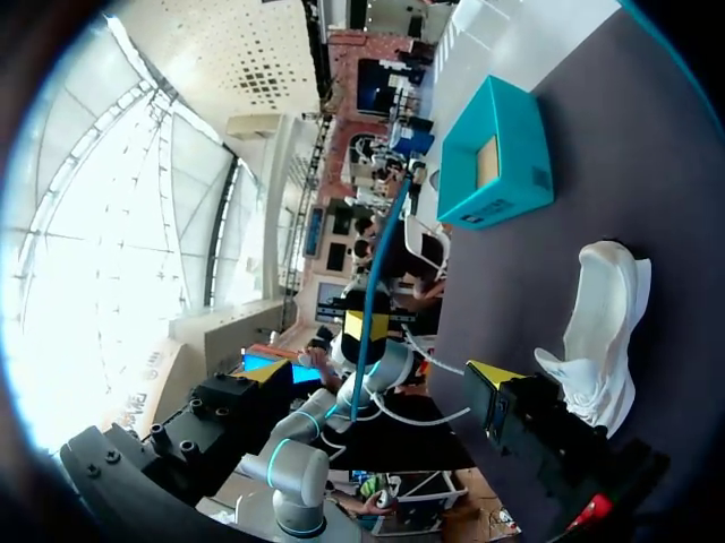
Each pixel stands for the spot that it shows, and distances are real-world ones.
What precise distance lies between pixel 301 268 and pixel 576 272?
8.08 metres

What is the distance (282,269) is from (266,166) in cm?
365.4

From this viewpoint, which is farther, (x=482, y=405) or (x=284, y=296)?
(x=284, y=296)

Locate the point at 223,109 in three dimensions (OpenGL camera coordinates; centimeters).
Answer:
(-499.5, 543.2, -493.8)

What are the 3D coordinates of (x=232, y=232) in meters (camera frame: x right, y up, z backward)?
(-4.974, 1.554, -6.893)

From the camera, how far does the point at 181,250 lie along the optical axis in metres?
5.00

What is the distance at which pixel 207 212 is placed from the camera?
5.91 metres

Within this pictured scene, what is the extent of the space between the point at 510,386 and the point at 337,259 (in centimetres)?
777.6

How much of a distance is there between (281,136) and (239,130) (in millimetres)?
1551

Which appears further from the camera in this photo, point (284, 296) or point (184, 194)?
point (284, 296)

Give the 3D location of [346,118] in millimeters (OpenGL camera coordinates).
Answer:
(-993, 4770, -5897)

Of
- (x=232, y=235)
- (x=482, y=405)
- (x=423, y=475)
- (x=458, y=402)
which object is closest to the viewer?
(x=482, y=405)

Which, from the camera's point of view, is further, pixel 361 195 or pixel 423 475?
pixel 361 195

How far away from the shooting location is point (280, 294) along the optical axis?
8104mm

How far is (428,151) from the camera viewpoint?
4260mm

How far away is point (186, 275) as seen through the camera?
5.24 metres

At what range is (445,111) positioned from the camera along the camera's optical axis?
3.23 meters

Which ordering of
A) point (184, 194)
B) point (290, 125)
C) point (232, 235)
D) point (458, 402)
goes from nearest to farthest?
point (458, 402) < point (184, 194) < point (290, 125) < point (232, 235)

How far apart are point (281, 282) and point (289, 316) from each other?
1275 millimetres

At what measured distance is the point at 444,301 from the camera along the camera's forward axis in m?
0.93

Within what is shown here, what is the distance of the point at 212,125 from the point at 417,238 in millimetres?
7973

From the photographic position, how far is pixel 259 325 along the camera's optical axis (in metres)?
6.93

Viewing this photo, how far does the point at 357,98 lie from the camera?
535.5 centimetres
